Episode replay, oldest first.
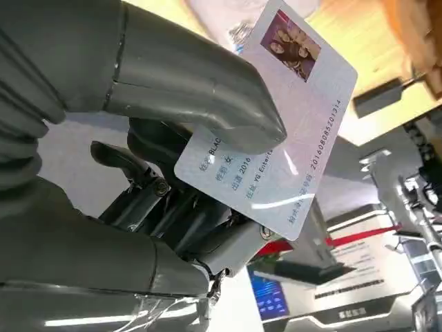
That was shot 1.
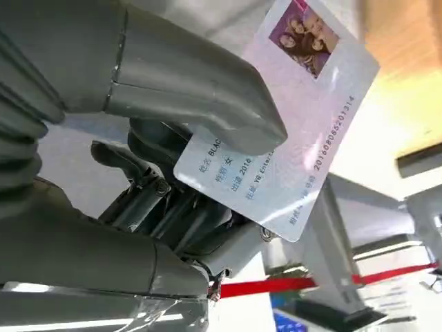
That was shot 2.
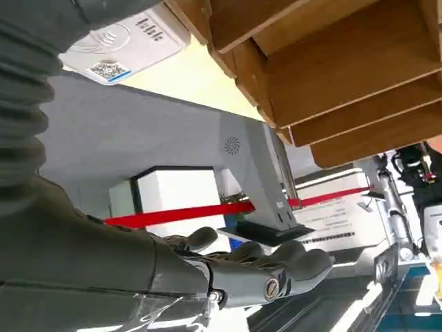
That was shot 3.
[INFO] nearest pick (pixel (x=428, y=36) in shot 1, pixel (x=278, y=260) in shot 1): pixel (x=428, y=36) in shot 1
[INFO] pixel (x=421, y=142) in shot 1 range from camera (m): 2.0
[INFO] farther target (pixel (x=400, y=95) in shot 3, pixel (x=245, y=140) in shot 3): pixel (x=245, y=140) in shot 3
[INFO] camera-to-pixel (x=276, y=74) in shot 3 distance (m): 0.2
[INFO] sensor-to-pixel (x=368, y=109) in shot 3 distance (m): 0.2
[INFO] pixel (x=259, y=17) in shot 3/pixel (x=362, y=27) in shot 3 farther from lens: pixel (x=362, y=27) in shot 3
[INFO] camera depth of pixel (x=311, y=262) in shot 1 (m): 1.3
